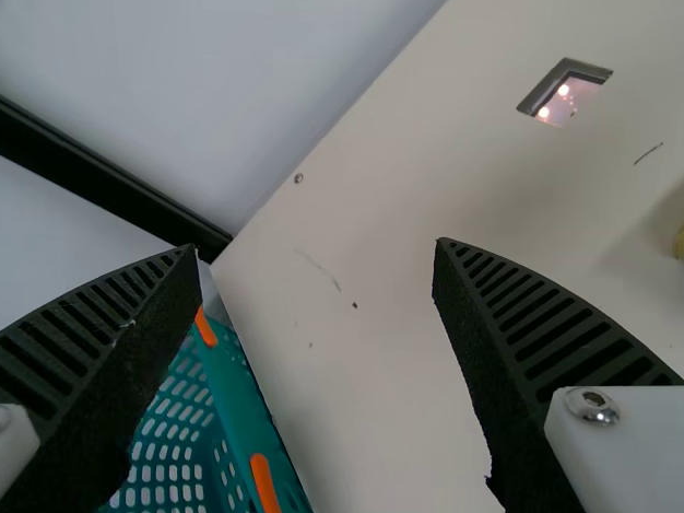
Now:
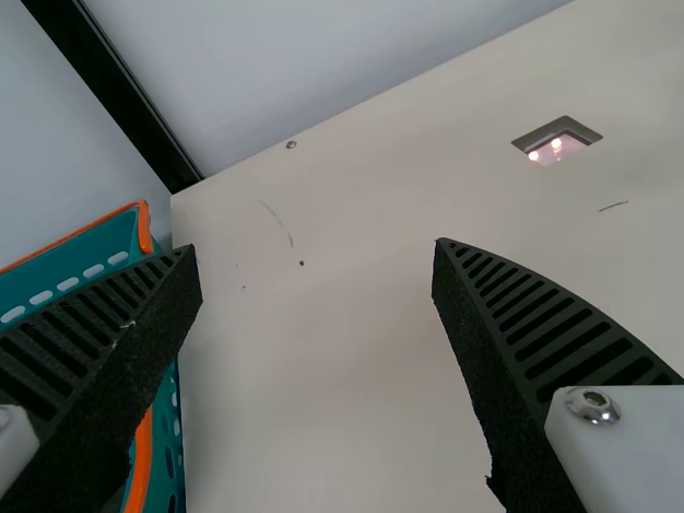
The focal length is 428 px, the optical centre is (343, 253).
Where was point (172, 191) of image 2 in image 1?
[208, 262]
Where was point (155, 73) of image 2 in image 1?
[149, 164]
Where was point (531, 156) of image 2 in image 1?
[541, 114]
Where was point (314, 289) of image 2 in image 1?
[376, 330]
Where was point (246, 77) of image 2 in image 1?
[231, 129]
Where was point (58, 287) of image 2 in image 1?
hidden
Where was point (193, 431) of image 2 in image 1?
[318, 503]
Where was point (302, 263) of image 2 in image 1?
[355, 305]
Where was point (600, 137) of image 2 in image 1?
[610, 72]
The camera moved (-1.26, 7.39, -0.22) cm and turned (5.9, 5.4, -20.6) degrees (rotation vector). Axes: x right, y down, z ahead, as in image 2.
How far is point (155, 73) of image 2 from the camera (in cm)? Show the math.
Same point in image 1: (149, 164)
Lens distortion: small
Corrected for the turn = (149, 164) rotated by (-5.9, -5.4, 20.6) degrees = (142, 135)
Shift in y = 135 - 73 = 62 px
Pixels from centre = 135 - 253 = -118 px
Depth = (focal length * move down - pixels from centre * move ahead) / shift = (428 * 7.39 - (-118) * (-0.22)) / 62 = (3162.92 - 25.96) / 62 = 3136.96 / 62 = 50.6 cm
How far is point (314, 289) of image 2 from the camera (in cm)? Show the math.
Same point in image 1: (376, 330)
Lens distortion: small
Corrected for the turn = (376, 330) rotated by (-5.9, -5.4, 20.6) degrees = (299, 375)
Shift in y = 375 - 289 = 86 px
Pixels from centre = 375 - 253 = 122 px
Depth = (focal length * move down - pixels from centre * move ahead) / shift = (428 * 7.39 - 122 * (-0.22)) / 86 = (3162.92 - (-26.84)) / 86 = 3189.76 / 86 = 37.1 cm
